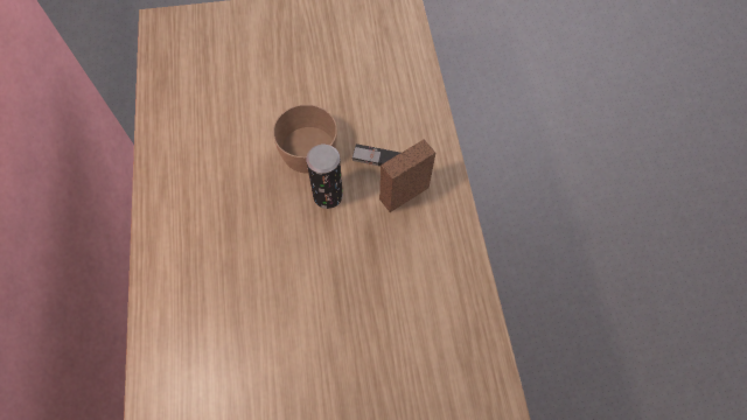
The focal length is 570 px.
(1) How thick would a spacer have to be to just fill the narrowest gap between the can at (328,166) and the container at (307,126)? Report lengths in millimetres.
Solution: 21
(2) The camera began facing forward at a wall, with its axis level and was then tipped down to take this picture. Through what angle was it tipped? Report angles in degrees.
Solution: 64
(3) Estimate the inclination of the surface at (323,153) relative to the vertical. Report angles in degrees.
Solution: 90
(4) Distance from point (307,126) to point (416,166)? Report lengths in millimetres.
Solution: 266
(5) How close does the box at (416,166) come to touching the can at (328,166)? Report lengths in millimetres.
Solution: 65
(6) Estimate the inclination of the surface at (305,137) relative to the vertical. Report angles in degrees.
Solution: 90
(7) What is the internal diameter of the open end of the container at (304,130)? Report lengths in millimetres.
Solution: 108
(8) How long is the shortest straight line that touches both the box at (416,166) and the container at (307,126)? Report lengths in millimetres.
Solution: 110
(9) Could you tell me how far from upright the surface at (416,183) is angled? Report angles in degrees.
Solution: 0
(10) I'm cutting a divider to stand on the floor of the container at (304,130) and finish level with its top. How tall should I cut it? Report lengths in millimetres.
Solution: 60
